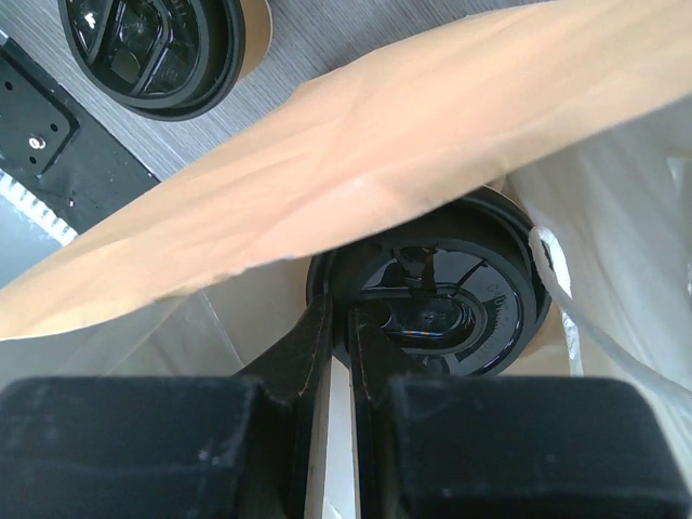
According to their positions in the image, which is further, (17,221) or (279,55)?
(17,221)

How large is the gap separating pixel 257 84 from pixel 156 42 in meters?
0.110

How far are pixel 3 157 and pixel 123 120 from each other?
0.392ft

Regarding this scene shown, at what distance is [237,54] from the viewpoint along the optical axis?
0.651ft

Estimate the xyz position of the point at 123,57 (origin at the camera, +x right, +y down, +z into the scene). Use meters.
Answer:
(-0.105, -0.094, 0.196)

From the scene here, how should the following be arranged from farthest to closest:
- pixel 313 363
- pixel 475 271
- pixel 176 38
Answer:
pixel 176 38 → pixel 475 271 → pixel 313 363

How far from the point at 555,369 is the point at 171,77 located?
29.5 cm

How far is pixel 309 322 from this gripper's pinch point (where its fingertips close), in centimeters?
3.4

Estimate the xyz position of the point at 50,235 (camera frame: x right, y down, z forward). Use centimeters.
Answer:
(-27.5, -2.2, 38.7)

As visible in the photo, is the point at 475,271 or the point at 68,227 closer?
the point at 475,271

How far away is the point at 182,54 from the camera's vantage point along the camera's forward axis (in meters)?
0.192

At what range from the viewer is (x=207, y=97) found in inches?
8.20

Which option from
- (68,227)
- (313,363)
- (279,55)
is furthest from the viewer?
(68,227)

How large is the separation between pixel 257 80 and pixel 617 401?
306 mm

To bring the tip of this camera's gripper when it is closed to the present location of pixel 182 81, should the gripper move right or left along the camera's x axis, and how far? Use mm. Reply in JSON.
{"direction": "left", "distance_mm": 75}

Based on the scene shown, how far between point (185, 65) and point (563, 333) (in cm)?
27.7

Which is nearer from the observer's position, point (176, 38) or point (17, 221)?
point (176, 38)

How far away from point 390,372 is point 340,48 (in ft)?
0.825

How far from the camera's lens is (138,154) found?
0.335 m

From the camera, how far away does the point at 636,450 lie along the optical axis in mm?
31

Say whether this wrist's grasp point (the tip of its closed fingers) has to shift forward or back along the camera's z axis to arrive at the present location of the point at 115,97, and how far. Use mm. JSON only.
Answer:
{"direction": "forward", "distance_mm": 58}

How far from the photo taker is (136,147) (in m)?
0.333

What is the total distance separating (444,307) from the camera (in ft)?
0.473

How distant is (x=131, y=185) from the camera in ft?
1.146

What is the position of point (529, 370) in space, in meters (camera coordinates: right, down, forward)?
(0.129, 0.079, 0.298)

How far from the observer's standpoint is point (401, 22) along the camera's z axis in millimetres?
263

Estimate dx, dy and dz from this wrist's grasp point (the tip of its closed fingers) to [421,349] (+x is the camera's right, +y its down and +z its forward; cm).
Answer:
(2.9, 1.5, 0.3)
